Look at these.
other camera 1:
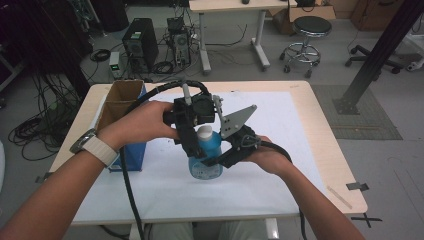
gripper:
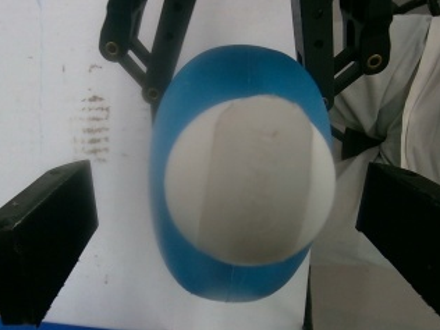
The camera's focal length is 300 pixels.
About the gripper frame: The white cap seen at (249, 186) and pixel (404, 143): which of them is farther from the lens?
pixel (404, 143)
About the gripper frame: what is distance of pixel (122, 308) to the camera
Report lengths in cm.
33.2
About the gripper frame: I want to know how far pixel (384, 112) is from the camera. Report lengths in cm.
45.8
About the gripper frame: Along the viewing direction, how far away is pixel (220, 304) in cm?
33.2
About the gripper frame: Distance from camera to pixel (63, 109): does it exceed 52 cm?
No
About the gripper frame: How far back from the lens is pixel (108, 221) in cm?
32.4
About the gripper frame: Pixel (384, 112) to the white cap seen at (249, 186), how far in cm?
48.0
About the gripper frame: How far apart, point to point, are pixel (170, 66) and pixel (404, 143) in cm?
42.0
